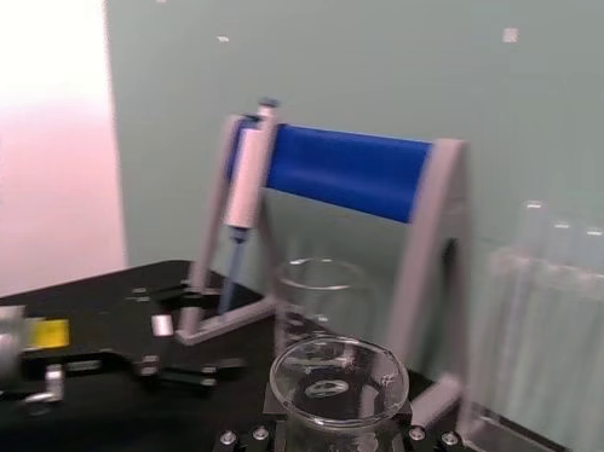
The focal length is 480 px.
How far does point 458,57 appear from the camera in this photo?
1.462ft

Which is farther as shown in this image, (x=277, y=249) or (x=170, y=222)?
(x=170, y=222)

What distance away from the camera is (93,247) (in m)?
1.050

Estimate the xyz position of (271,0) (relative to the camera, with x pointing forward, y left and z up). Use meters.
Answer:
(0.615, 0.038, 0.286)

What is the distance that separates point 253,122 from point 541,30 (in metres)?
0.274

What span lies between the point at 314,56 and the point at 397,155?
0.777 ft

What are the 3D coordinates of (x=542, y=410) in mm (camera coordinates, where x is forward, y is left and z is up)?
(433, -227, -174)

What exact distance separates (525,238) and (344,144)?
0.177m

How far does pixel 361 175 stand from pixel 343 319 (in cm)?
16.1

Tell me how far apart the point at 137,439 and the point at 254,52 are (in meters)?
0.494

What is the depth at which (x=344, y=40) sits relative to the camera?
54.1 centimetres

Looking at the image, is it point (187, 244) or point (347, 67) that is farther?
point (187, 244)

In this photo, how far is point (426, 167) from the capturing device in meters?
0.376

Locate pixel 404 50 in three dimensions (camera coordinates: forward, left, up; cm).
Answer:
(48.7, -10.4, 17.8)

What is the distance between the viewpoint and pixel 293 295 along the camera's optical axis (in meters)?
0.479

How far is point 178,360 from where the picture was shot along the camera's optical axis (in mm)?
545

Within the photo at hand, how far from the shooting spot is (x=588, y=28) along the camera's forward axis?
1.198 feet

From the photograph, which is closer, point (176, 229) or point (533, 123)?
point (533, 123)

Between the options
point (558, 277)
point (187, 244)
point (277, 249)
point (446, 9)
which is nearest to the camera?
point (558, 277)

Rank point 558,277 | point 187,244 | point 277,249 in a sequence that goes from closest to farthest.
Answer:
point 558,277
point 277,249
point 187,244

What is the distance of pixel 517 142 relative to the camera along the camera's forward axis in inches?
16.45

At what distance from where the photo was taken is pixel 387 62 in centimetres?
50.4

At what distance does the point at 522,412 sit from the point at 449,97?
31.4cm
